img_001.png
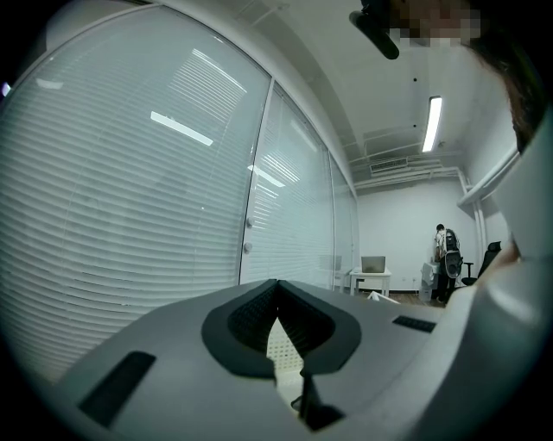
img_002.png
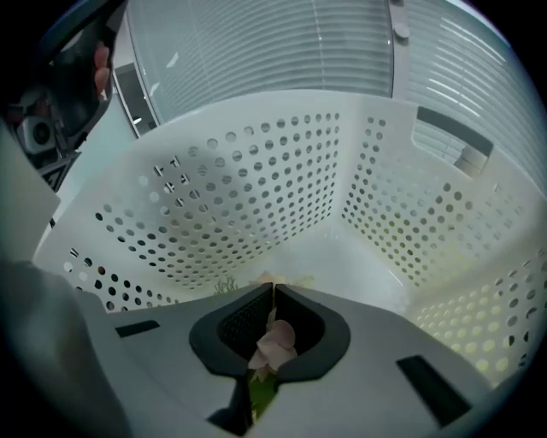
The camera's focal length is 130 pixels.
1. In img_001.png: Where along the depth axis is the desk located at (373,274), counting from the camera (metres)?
Approximately 1.50 m.
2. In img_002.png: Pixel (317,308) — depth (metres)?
Approximately 0.06 m.
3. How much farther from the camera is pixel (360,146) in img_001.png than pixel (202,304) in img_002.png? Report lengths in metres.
2.38 m.
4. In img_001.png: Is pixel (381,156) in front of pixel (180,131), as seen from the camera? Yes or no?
No.
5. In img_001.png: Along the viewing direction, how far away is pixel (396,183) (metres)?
Approximately 2.72 m.
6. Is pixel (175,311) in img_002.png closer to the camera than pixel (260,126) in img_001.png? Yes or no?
Yes.
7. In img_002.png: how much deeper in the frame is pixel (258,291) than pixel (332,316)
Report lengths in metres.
Approximately 0.04 m.
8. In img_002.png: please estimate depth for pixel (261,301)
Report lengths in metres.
Approximately 0.09 m.
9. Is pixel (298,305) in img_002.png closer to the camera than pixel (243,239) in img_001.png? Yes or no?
Yes.
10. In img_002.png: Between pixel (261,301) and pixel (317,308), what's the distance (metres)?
Approximately 0.04 m.
